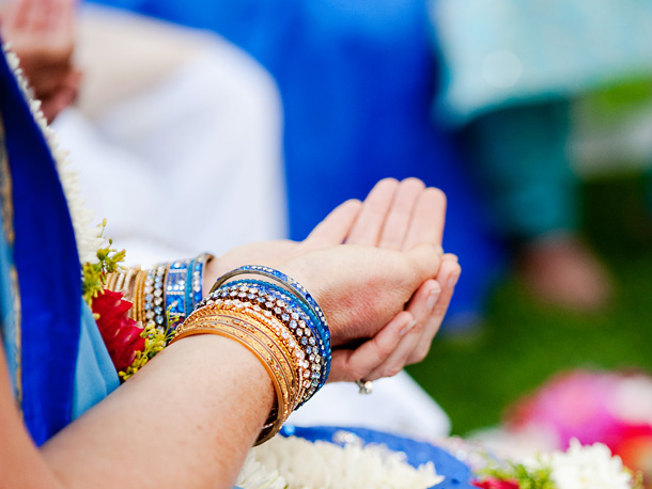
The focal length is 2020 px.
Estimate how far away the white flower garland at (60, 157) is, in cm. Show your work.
Edges: (5, 43), (88, 262)
Physical size ≈ 9.7 cm
Size in the image = √((88 - 5)² + (262 - 43)²) = 234 px
Depth = focal length × physical size / size in the image = 2020 × 9.7 / 234 = 83.7 cm
